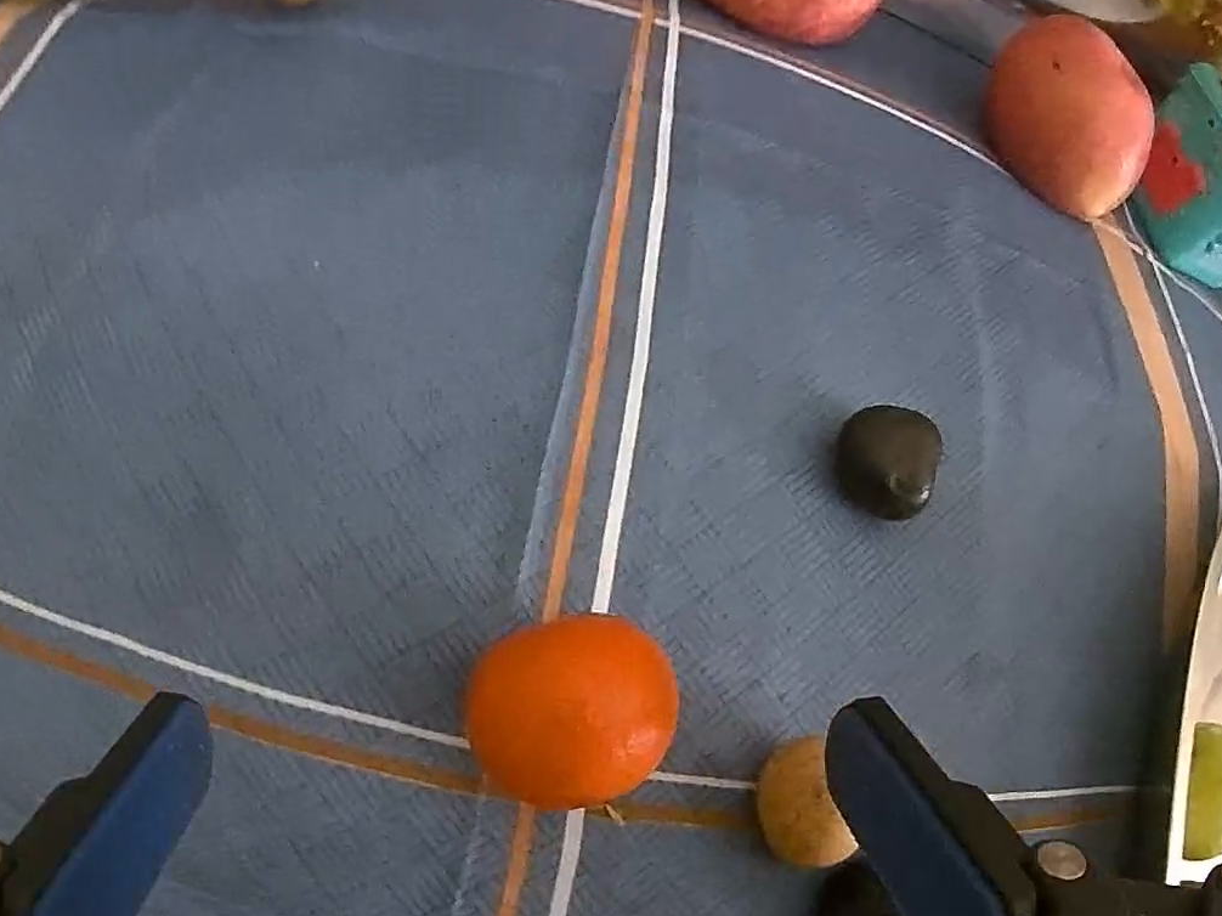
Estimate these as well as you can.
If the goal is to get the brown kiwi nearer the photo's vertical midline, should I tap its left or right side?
right
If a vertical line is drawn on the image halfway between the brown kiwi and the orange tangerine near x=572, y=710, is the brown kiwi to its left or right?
right
